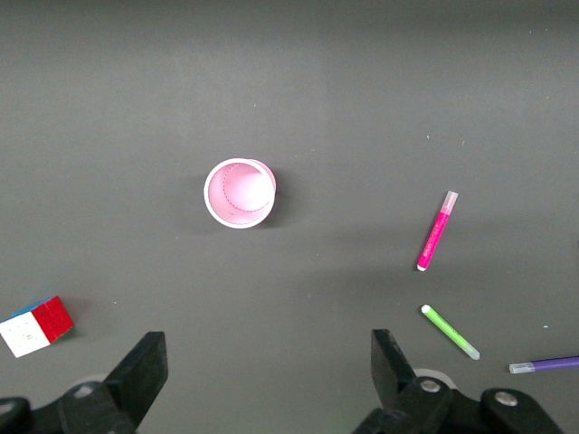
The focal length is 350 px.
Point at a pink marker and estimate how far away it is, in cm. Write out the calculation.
Position in the image: (437, 231)
Edges: (420, 269), (454, 193)
Apparent size = √((454 - 420)² + (269 - 193)²) = 83 px
Actual size ≈ 13.0 cm
Distance from the camera = focal length × actual size / apparent size = 350 × 13.0 / 83 = 54.8 cm
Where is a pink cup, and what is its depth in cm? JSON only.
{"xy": [240, 193], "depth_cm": 54.2}
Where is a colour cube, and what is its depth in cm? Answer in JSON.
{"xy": [36, 325], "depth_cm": 52.5}
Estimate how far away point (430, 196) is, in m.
0.544
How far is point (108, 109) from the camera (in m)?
0.519
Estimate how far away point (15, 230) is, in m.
0.555
